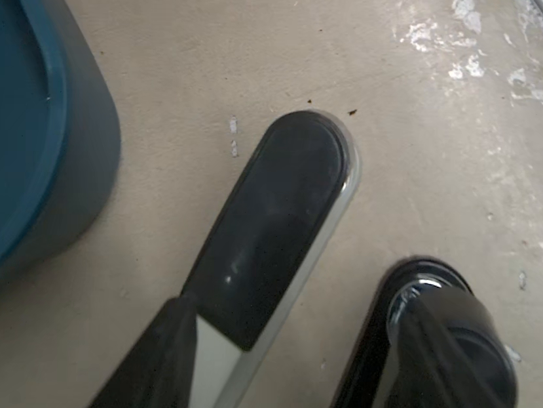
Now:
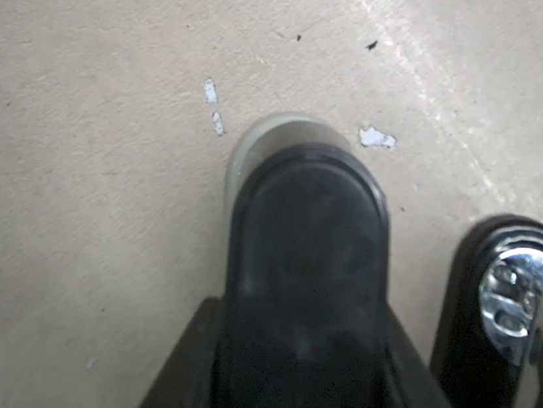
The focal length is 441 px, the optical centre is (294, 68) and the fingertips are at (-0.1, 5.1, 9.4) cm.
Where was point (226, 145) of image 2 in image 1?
[237, 165]
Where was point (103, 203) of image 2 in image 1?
[150, 187]
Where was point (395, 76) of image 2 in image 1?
[365, 138]
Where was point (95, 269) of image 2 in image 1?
[137, 231]
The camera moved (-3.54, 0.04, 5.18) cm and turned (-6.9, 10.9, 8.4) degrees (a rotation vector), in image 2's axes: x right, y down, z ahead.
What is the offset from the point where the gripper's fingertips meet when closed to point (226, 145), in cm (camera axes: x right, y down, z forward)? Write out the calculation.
Match in image 1: (237, 165)
Lens distortion: small
Without the rotation = (237, 165) rotated by (6.9, -10.9, -8.4) degrees = (162, 127)
Parallax in x = 162 - 226 = -64 px
Pixels from centre = 162 - 294 = -132 px
Depth = (focal length × move right - pixels from centre × move ahead) / parallax = (441 × (-3.54) - (-132) × 5.18) / (-64) = (-1561.14 - (-683.76)) / (-64) = -877.38 / (-64) = 13.7 cm
Right of the camera ≈ -2.1 cm
Down from the camera ≈ 2.2 cm
Offset = (right, down, depth) - fingertips = (-2.1, 2.2, 13.7) - (-0.1, 5.1, 9.4) = (-2.0, -2.9, 4.3) cm
Between the fingers? no
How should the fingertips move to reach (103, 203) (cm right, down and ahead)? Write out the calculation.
Match in image 1: (150, 187)
Lens distortion: small
Without the rotation = (150, 187) rotated by (6.9, -10.9, -8.4) degrees = (73, 166)
Parallax in y = 166 - 203 = -37 px
Pixels from centre = 166 - 68 = 98 px
Depth = (focal length × move down - pixels from centre × move ahead) / parallax = (441 × 0.04 - 98 × 5.18) / (-37) = (17.64 - 507.64) / (-37) = -490 / (-37) = 13.2 cm
Right of the camera ≈ -5.7 cm
Down from the camera ≈ 3.8 cm
Offset = (right, down, depth) - fingertips = (-5.7, 3.8, 13.2) - (-0.1, 5.1, 9.4) = (-5.6, -1.3, 3.8) cm
Between the fingers? no
